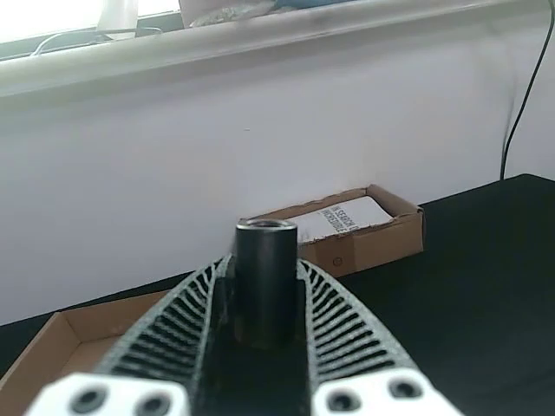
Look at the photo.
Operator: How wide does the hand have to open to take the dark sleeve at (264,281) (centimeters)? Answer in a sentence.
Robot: To fit around the dark sleeve at (264,281), the fingers should spread 2.0 cm.
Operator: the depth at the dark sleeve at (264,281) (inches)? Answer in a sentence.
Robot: The distance from the camera to the dark sleeve at (264,281) is 4.9 in.
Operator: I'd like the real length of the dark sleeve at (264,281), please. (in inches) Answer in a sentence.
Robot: Lengthwise, the dark sleeve at (264,281) comes in at around 1.6 in.
